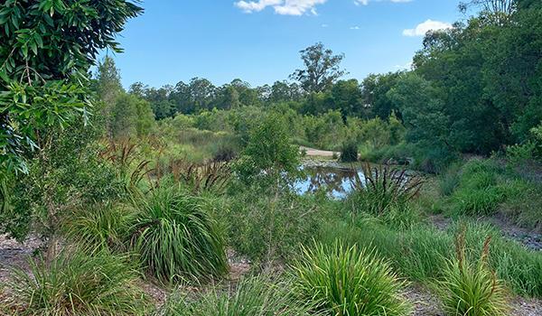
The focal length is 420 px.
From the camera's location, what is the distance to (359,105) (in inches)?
1463

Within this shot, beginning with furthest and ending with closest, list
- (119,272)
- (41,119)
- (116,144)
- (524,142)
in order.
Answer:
(524,142), (116,144), (119,272), (41,119)

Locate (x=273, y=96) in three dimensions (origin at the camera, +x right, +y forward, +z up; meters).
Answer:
(0.27, 50.97, 7.47)

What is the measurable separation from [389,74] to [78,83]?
35748 mm

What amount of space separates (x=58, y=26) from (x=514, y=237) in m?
7.77

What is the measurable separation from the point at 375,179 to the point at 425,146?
10242 mm

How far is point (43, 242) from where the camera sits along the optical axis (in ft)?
13.0

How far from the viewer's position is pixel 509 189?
941cm

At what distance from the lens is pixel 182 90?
51.1 metres

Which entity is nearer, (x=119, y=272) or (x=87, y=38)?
(x=87, y=38)

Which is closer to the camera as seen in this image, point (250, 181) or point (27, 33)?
point (27, 33)

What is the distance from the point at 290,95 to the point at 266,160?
47.0m

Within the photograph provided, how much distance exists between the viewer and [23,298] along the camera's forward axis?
9.53 ft

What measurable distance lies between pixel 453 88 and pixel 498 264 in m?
12.0

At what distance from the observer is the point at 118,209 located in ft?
14.1

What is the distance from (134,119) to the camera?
1884 centimetres

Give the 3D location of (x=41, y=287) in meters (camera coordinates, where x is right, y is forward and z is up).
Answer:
(-1.56, 2.87, -0.88)

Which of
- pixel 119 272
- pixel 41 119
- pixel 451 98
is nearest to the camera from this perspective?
pixel 41 119

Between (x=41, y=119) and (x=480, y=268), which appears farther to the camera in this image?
(x=480, y=268)

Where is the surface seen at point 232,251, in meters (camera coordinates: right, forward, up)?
(-0.42, 4.66, -1.03)

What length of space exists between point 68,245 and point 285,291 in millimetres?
2044

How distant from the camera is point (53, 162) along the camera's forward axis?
3385 millimetres

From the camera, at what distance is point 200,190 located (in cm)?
545
